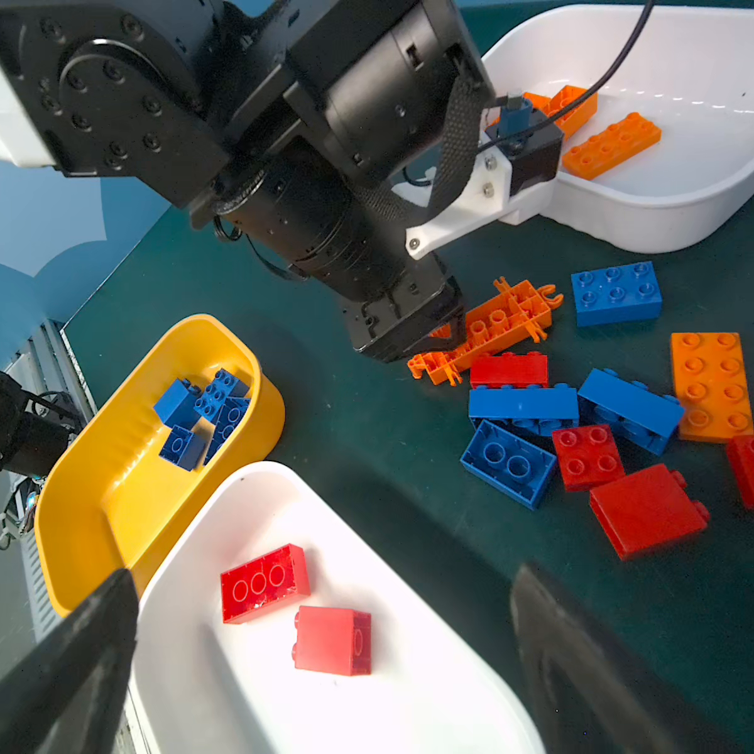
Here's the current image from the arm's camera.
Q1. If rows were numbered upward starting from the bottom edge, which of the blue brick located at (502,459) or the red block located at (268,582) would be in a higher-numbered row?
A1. The blue brick.

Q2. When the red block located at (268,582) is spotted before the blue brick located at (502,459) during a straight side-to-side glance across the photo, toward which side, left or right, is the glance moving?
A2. Right.

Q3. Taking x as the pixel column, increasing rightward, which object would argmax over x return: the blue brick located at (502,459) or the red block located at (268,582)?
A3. The blue brick.

